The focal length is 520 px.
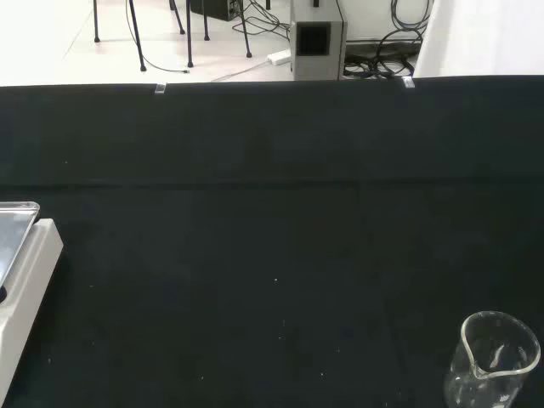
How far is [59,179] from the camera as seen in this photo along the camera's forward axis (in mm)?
811

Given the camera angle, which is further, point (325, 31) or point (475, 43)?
point (325, 31)

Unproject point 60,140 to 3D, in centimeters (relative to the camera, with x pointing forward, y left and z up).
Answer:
(89.3, 36.4, 11.0)

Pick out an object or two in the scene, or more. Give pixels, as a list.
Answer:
- beaker (493, 361)

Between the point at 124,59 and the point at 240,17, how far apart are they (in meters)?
0.82

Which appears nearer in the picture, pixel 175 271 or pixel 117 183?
pixel 175 271

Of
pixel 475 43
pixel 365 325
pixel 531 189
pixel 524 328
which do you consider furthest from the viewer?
pixel 475 43

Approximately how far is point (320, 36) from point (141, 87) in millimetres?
1345

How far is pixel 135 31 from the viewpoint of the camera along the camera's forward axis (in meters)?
2.73

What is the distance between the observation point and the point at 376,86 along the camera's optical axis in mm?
1049

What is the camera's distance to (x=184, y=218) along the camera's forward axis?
74.5 cm

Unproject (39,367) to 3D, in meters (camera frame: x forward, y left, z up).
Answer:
(0.563, 0.252, -0.175)

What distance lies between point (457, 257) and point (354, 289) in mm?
153

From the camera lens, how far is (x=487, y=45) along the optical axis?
1.42 meters

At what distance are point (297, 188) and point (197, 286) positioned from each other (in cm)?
23.7

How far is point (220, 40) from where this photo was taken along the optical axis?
9.703ft

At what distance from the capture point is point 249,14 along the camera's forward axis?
321.9cm

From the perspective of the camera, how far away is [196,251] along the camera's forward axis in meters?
0.69
